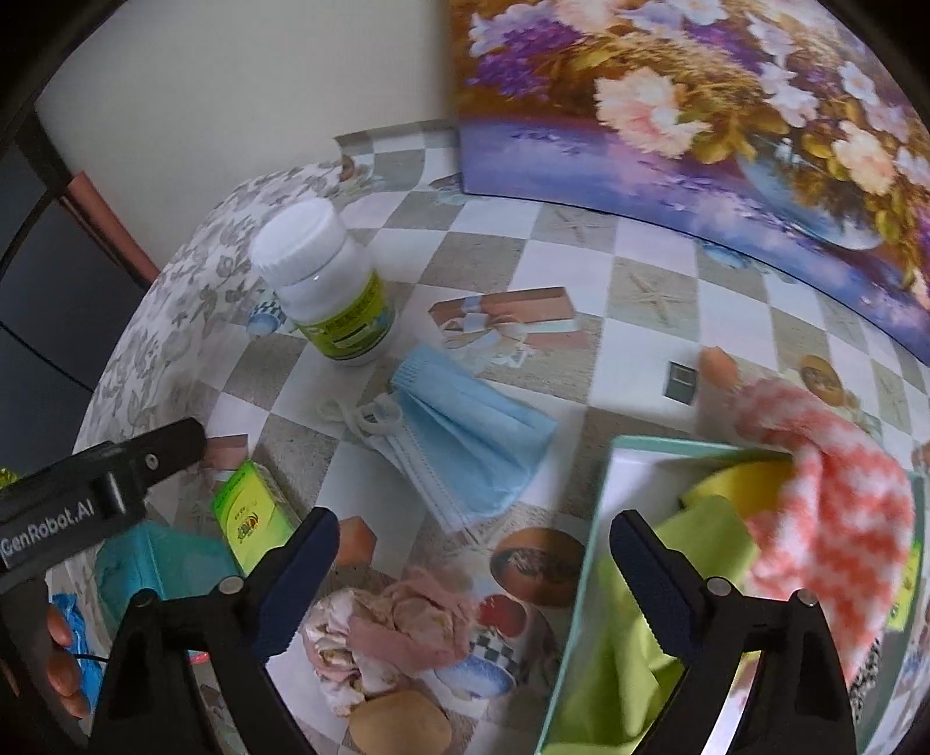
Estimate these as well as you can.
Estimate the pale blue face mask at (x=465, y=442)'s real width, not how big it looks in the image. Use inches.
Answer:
2.5
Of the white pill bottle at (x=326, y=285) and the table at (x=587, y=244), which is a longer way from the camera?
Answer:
table
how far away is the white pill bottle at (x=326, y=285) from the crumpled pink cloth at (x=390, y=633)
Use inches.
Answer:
6.7
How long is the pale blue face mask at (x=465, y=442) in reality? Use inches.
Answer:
3.5
